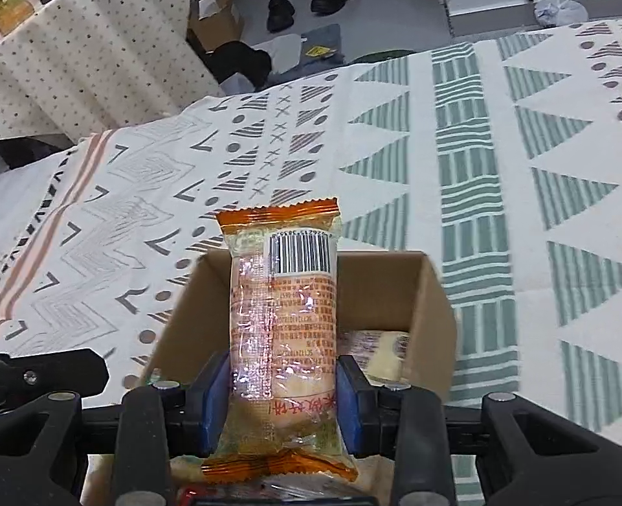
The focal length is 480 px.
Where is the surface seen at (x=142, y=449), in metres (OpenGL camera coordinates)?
(-0.026, -0.031, -0.069)

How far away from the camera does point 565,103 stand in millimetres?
407

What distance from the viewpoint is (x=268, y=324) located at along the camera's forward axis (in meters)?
0.144

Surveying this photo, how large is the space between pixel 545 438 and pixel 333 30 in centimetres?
184.6

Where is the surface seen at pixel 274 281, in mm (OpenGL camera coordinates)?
(-11, -9, -151)

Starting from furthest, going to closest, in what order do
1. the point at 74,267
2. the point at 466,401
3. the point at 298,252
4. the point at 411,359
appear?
the point at 74,267, the point at 466,401, the point at 411,359, the point at 298,252

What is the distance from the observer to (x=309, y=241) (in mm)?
158

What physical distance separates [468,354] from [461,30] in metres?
1.383

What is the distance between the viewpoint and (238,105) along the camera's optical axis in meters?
0.634

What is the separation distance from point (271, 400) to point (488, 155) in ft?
1.156

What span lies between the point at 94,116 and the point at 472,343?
828 mm

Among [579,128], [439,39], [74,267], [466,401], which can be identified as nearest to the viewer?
[466,401]

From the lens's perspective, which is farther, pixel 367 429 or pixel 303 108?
pixel 303 108

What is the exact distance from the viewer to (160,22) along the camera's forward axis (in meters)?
0.853

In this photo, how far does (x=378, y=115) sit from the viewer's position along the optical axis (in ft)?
1.693

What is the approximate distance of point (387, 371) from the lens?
0.275m

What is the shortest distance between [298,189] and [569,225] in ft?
0.866

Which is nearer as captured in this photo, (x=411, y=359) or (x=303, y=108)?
(x=411, y=359)

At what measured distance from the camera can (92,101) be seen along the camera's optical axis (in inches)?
33.11

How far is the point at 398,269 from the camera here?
25.8 cm

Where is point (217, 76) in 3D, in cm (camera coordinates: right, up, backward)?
(-31.4, 60.2, -154.7)

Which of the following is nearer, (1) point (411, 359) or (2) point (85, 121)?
(1) point (411, 359)

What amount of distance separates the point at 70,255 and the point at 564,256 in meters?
0.569
